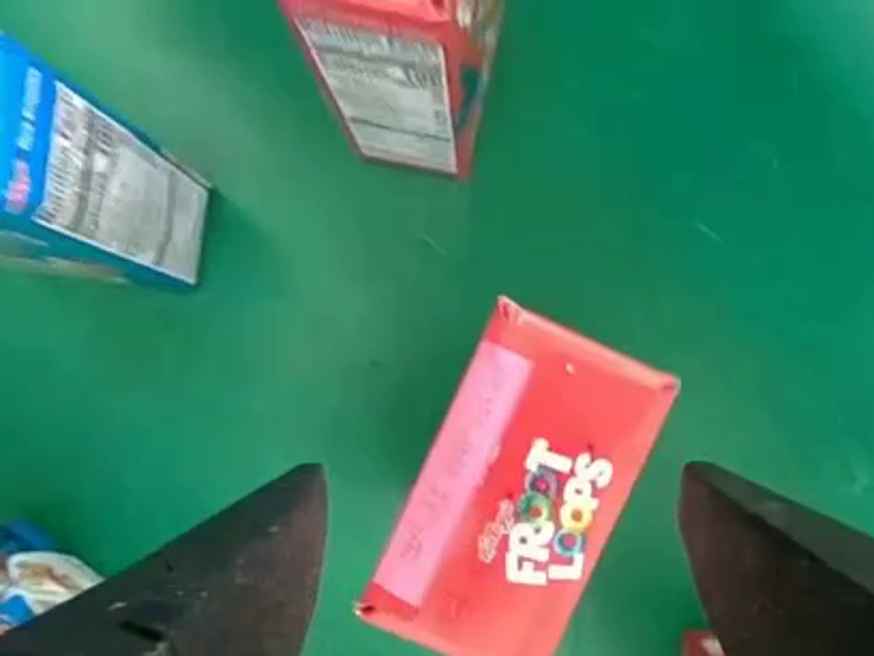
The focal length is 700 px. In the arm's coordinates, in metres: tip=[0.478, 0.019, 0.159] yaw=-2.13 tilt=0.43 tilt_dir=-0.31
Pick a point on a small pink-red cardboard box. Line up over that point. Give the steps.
Small pink-red cardboard box: at (521, 498)
Spot straight below the gripper: (524, 481)
Gap right in the image: about 0.000 m
Gap up in the image: about -0.004 m
Image right, in the arm's axes = (cos(yaw), sin(yaw)) = (cos(-2.13), sin(-2.13)) = (-0.531, -0.848)
Image up, in the arm's axes = (-sin(yaw), cos(yaw)) = (0.848, -0.531)
Move = gap right * image right + gap up * image up = 0.000 * (-0.531, -0.848) + (-0.004) * (0.848, -0.531) = (-0.003, 0.002) m
Target = tip + move = (0.478, 0.019) + (-0.003, 0.002) = (0.475, 0.021) m
Length of the move = sqrt((-0.003)^2 + 0.002^2) = 0.004 m
Already lined up (within 0.02 m)? 0.004 < 0.02, so yes
